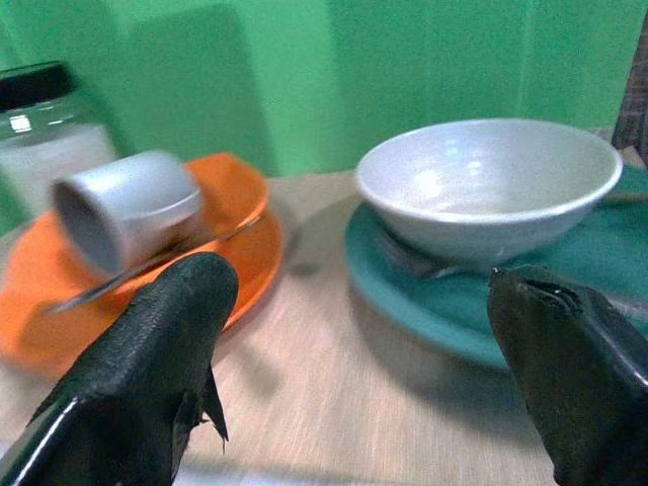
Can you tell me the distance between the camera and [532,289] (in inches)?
3.20

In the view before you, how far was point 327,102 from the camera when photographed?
0.388 metres

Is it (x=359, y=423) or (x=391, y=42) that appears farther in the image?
(x=391, y=42)

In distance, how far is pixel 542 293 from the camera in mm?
79

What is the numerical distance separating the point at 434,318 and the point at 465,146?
15.2 centimetres

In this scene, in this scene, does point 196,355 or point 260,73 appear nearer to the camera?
point 196,355

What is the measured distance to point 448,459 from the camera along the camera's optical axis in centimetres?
16.8

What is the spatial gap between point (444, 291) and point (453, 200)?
7.7 centimetres

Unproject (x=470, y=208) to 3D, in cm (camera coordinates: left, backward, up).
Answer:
(-10.0, -28.3, 2.5)

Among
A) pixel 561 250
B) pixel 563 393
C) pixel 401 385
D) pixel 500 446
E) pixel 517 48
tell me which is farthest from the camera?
pixel 517 48

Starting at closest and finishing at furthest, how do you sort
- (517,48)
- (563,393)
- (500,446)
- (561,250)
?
(563,393) < (500,446) < (561,250) < (517,48)

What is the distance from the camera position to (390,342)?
224 mm

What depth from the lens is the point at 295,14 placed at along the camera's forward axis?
34.9 centimetres

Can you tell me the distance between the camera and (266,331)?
24.9cm

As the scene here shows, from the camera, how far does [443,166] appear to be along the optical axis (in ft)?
0.966

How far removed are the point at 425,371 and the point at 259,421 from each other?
0.086 m

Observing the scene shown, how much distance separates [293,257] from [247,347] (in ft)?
0.282

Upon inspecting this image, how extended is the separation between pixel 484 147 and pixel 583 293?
0.243 m

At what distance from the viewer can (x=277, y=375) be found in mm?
220

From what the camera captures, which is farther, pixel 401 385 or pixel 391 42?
pixel 391 42

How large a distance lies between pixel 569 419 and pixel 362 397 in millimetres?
139

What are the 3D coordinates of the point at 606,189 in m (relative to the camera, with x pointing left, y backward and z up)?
(-0.139, -0.200, 0.027)

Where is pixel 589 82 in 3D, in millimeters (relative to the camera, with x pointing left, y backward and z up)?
(-222, -340, 136)
